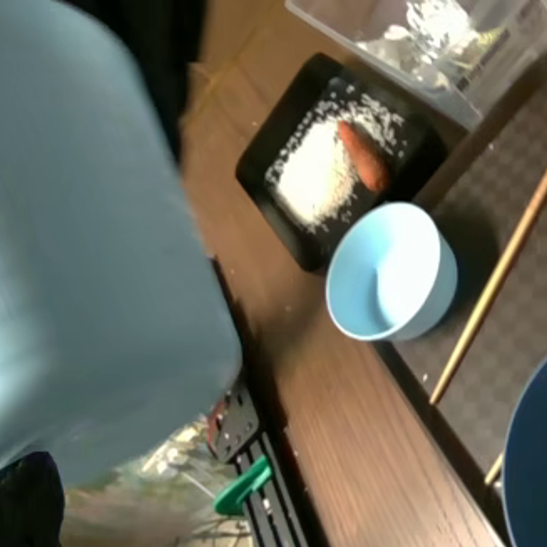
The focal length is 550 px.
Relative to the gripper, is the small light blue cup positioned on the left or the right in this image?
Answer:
right
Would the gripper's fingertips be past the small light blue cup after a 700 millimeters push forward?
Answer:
yes
